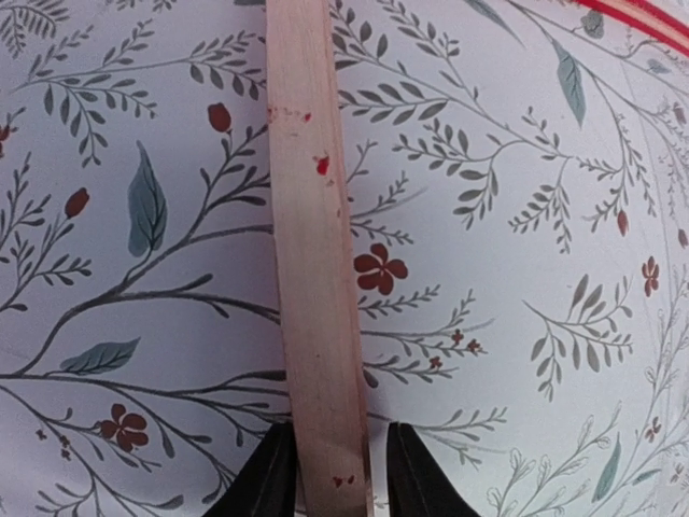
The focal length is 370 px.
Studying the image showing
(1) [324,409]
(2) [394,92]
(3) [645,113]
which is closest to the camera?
(1) [324,409]

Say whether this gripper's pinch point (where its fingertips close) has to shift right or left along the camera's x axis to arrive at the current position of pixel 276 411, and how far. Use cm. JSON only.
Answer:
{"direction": "left", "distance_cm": 1.9}

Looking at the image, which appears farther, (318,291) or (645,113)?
(645,113)

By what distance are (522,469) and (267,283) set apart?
11.2 centimetres

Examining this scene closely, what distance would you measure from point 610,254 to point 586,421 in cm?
6.7

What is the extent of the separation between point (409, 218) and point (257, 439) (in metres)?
0.078

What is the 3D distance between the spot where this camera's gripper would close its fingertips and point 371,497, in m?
0.025

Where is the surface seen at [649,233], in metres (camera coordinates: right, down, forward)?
(0.137, -0.009, 0.123)

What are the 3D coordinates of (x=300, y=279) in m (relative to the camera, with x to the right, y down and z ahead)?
(-0.010, 0.006, 0.086)

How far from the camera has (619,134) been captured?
0.123 m

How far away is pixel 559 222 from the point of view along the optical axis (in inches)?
4.48

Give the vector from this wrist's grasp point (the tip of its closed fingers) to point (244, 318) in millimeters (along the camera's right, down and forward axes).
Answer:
(-26, -34, 2)

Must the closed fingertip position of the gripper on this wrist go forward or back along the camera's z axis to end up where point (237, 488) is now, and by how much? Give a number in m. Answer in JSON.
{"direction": "back", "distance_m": 0.032}

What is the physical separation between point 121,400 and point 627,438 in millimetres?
201

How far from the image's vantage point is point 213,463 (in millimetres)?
91

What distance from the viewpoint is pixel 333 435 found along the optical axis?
0.085 metres

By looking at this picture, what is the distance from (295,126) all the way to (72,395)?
0.337 feet

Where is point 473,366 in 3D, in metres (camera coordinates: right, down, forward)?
(0.041, 0.035, 0.105)

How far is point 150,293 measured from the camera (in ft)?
0.301

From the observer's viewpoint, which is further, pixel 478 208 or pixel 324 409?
pixel 478 208

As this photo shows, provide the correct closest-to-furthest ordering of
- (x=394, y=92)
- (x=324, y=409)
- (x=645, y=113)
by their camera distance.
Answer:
(x=324, y=409) → (x=394, y=92) → (x=645, y=113)

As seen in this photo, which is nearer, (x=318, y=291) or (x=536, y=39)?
(x=318, y=291)

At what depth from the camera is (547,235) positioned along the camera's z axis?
0.369 ft

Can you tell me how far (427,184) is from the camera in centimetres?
10.6

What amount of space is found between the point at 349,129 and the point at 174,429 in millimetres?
101

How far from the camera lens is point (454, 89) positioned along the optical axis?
11.0 centimetres

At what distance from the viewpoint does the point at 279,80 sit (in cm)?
8.8
